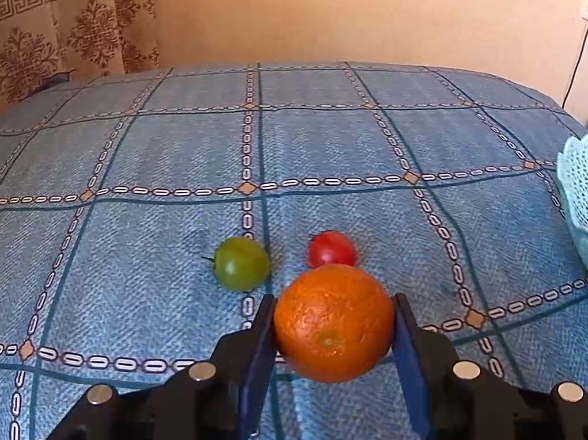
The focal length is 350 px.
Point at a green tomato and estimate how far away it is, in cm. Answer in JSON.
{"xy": [240, 260], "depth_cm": 17.4}
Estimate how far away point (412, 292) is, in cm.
19.5
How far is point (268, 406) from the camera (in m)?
0.138
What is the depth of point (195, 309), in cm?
17.1
